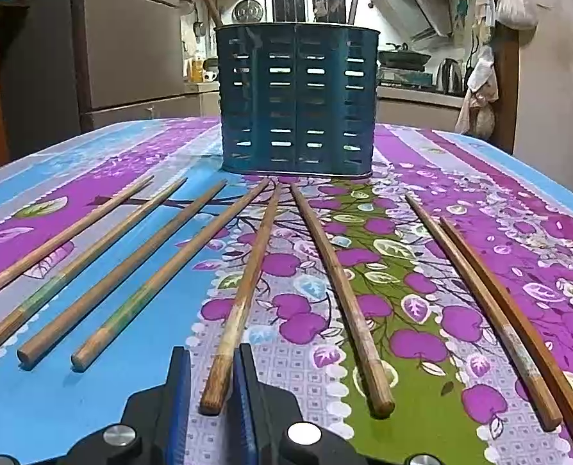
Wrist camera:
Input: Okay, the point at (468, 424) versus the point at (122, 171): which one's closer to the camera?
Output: the point at (468, 424)
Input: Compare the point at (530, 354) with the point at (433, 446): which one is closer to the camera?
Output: the point at (433, 446)
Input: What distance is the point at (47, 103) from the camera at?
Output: 88.3 cm
